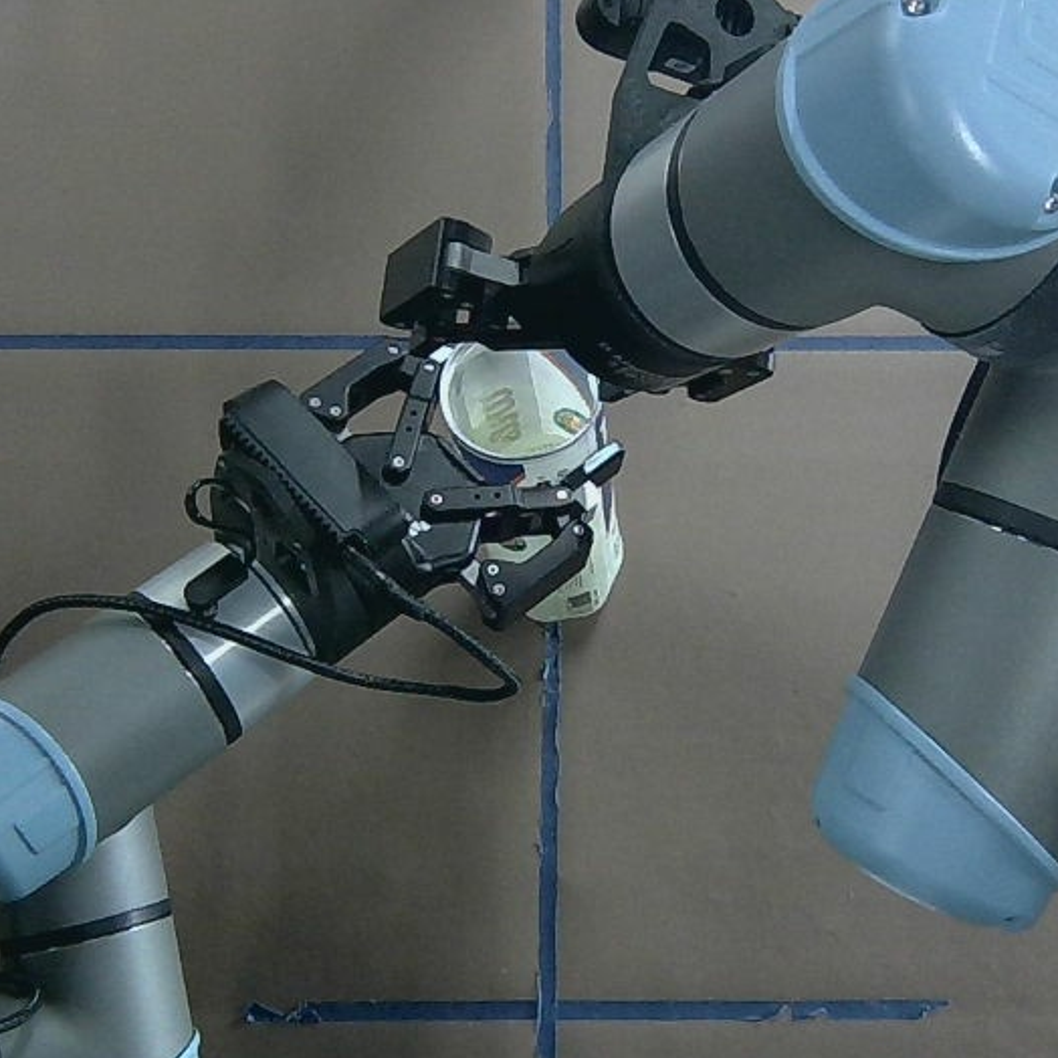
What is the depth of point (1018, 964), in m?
0.767
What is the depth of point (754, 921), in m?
0.771
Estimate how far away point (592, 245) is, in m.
0.451
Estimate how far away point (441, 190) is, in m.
0.938
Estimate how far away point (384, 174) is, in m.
0.941
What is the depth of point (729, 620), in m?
0.831
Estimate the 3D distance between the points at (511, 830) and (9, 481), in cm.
37.4
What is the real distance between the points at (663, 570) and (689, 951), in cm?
21.8
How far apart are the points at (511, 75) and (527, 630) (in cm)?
39.7
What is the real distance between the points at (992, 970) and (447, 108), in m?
0.640
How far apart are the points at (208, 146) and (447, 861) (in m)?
0.499
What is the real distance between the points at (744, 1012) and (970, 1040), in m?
0.122
